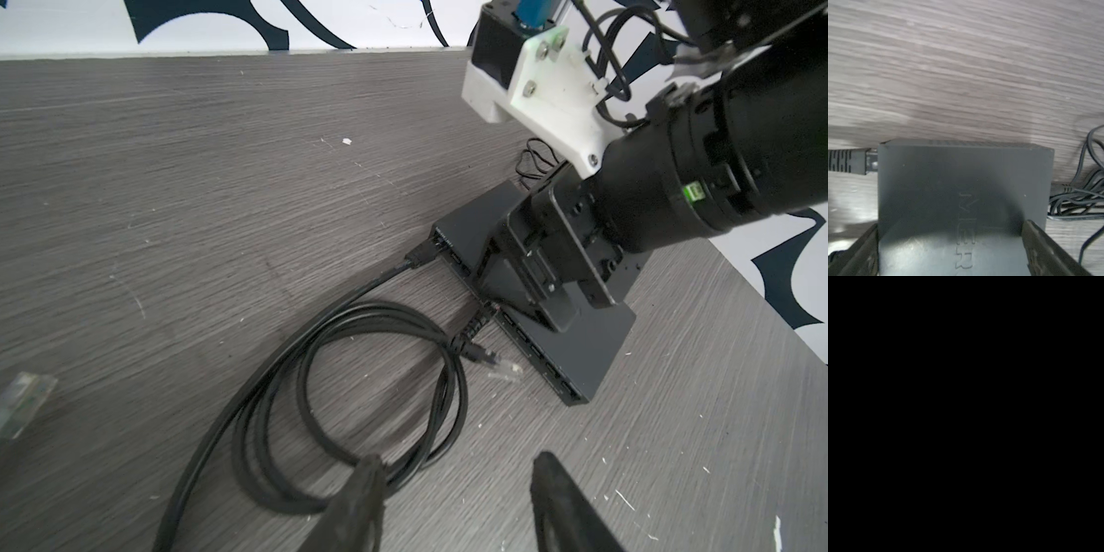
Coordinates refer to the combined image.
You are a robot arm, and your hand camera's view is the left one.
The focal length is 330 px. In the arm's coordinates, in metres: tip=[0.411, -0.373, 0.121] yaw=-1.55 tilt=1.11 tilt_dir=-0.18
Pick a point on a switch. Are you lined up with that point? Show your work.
Switch: at (585, 354)
Going straight down, the gripper lands at: (378, 502)
Offset right in the image ≈ 0.135 m
Offset up in the image ≈ 0.085 m
Image right, in the arm's axes = (cos(yaw), sin(yaw)) = (cos(-1.55), sin(-1.55)) = (0.021, -1.000)
Image up, in the arm's axes = (-sin(yaw), cos(yaw)) = (1.000, 0.021)
Move = offset right × image right + offset up × image up = 0.135 × (0.021, -1.000) + 0.085 × (1.000, 0.021) = (0.088, -0.133) m
Goal = tip + move = (0.411, -0.373) + (0.088, -0.133) = (0.499, -0.506) m
Distance to move = √(0.088² + (-0.133)²) = 0.159 m
Lined up (within 0.02 m)? 0.159 ≥ 0.02, so no
